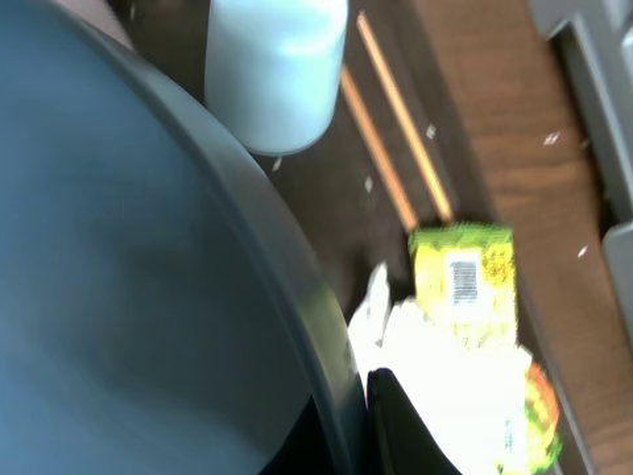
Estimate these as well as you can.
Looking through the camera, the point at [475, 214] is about 261 millimetres away.
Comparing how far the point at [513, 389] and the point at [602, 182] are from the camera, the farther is the point at [602, 182].
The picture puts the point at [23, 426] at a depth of 142 millimetres.
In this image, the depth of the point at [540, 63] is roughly 300 millimetres.
